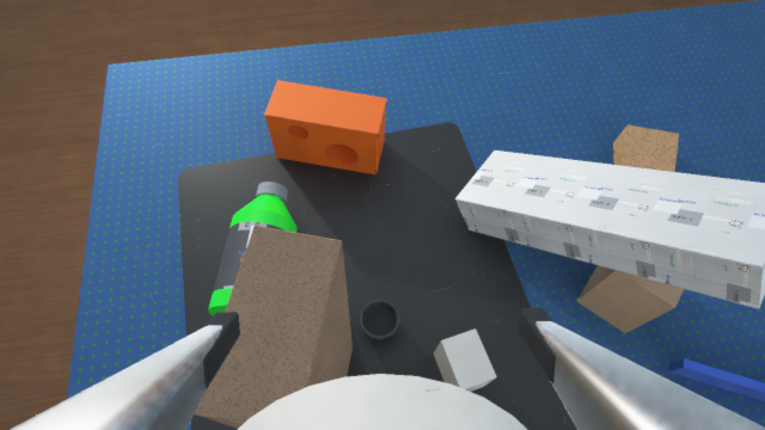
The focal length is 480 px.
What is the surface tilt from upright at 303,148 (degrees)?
about 0 deg
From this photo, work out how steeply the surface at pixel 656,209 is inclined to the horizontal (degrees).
about 33 deg
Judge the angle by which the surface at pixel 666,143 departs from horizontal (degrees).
about 20 deg
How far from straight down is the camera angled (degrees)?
about 28 deg
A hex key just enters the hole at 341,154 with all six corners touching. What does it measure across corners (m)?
about 0.037 m
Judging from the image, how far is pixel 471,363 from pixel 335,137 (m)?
about 0.254 m
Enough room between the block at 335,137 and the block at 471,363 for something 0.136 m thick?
yes
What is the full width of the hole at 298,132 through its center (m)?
about 0.022 m
